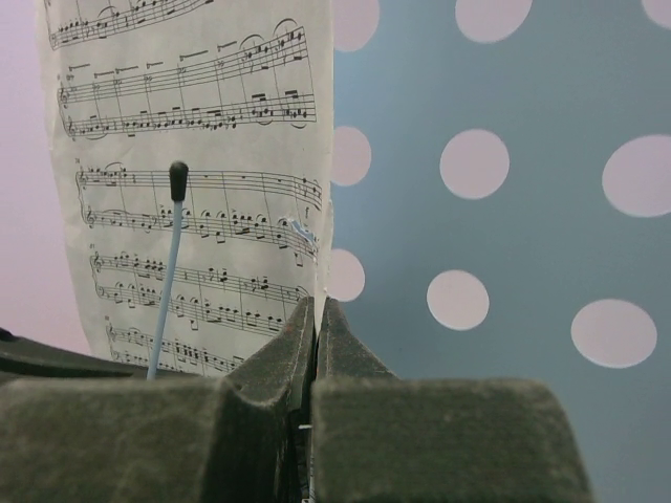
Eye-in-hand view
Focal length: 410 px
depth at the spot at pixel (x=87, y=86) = 154 mm.
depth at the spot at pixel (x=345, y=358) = 89 mm.
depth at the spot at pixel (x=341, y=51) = 163 mm.
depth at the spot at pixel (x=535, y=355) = 144 mm.
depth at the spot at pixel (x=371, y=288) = 175 mm.
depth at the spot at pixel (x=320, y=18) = 114 mm.
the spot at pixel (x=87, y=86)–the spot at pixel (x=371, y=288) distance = 136 mm.
